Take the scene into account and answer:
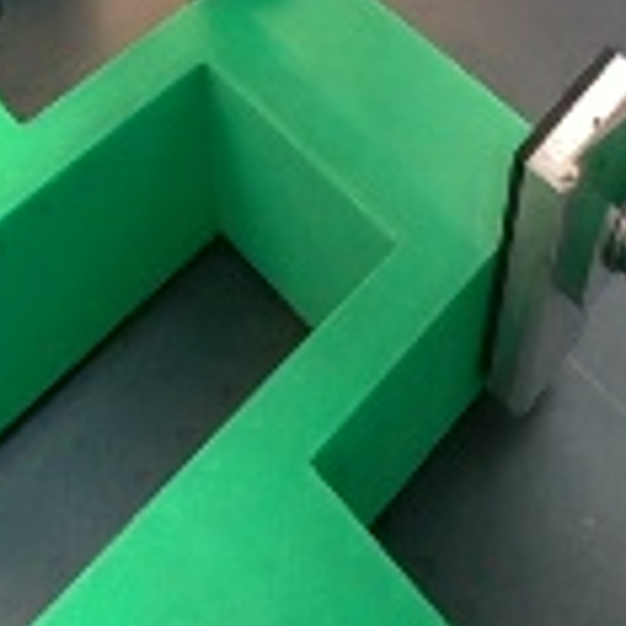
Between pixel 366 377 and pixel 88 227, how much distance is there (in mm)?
47

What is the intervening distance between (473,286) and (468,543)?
3.0 centimetres

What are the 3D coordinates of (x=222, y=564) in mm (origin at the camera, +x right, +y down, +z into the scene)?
(-11, 23, 100)

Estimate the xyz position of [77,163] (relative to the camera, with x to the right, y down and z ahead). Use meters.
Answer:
(-0.034, -0.016, 0.121)

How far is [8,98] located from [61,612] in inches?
4.01

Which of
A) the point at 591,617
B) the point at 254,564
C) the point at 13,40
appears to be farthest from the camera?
the point at 13,40

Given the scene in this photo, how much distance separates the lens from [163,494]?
0.105 meters

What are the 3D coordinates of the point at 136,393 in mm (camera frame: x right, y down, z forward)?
(-29, 10, 140)

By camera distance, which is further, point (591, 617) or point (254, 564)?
point (591, 617)

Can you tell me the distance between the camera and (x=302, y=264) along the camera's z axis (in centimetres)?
14.3

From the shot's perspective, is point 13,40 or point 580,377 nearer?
point 580,377

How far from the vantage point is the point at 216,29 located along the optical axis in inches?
5.92

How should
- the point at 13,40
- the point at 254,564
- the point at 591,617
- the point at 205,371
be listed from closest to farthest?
the point at 254,564 < the point at 591,617 < the point at 205,371 < the point at 13,40

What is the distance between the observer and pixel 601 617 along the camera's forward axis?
122 millimetres

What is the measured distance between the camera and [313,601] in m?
0.097

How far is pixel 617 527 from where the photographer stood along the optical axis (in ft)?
0.425

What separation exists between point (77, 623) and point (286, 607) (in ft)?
0.079

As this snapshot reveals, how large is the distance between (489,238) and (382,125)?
0.080 feet

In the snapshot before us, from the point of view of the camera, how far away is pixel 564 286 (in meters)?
0.124

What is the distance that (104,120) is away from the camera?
0.410ft

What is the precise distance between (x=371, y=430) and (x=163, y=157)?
48 millimetres

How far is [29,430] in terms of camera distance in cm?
13.7
